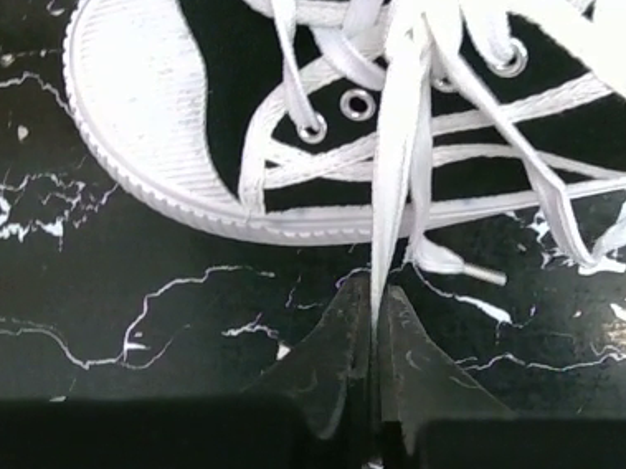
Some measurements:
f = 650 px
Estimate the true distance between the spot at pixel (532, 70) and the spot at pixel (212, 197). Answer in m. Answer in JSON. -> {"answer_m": 0.097}
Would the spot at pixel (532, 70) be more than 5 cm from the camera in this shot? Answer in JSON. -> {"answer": true}
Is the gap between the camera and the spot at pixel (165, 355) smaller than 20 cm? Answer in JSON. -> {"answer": false}
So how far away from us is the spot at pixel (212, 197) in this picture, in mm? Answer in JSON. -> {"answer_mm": 187}
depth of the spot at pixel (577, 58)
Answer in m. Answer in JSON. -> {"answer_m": 0.121}
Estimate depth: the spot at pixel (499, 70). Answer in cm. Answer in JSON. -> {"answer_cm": 13.1}
